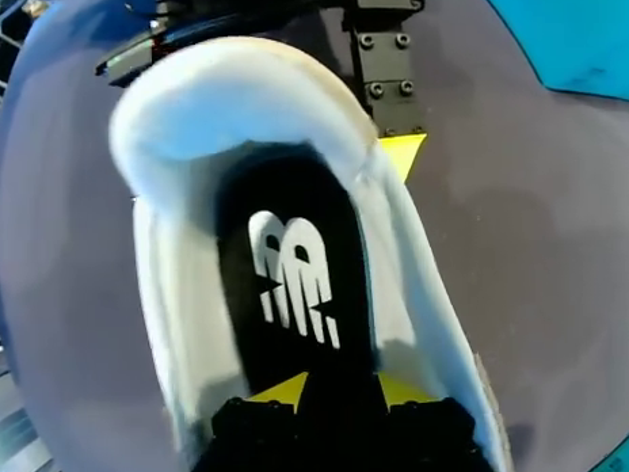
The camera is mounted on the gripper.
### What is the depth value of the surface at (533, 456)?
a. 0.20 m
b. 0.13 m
b

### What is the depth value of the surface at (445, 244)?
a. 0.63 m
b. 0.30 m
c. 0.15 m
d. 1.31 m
c

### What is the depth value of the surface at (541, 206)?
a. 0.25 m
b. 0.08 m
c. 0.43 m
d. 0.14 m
d

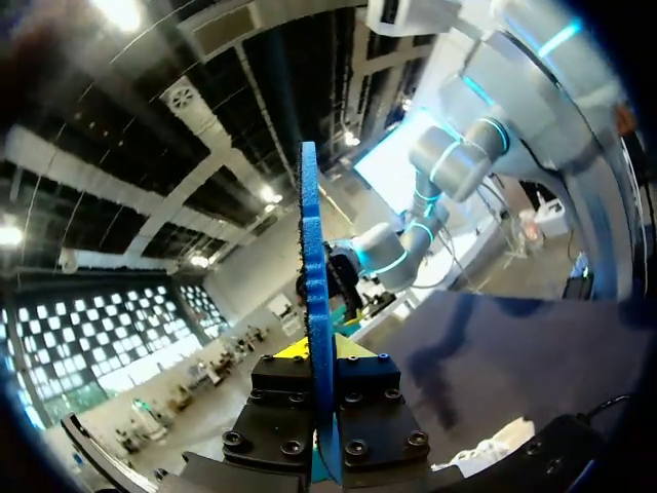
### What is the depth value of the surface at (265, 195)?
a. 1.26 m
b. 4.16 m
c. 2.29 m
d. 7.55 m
d

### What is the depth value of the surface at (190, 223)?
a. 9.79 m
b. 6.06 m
b

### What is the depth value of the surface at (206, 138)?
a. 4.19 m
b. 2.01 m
a

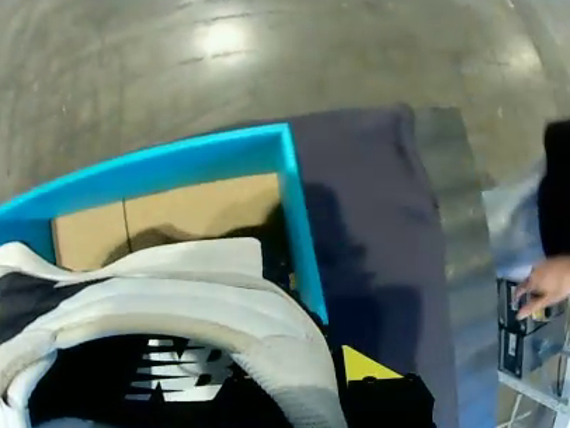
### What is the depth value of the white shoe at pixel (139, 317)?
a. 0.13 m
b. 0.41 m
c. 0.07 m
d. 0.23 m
c

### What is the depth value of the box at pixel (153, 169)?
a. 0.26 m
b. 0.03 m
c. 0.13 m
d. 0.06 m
a

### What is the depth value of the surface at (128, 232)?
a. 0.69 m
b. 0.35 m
b

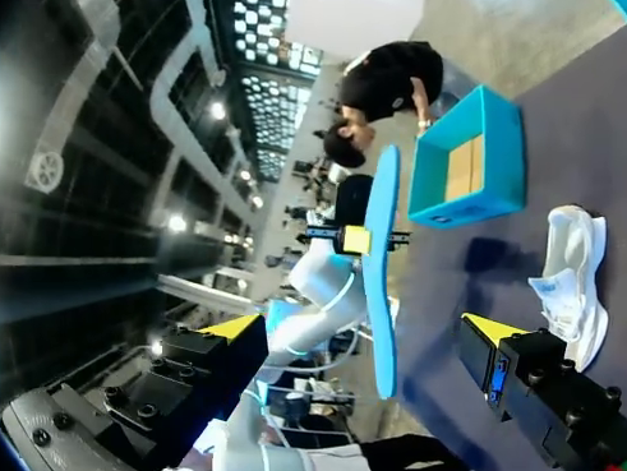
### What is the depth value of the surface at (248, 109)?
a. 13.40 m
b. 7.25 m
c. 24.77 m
b

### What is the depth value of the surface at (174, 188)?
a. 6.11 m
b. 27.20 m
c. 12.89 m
a

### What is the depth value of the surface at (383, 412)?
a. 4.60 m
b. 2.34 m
b

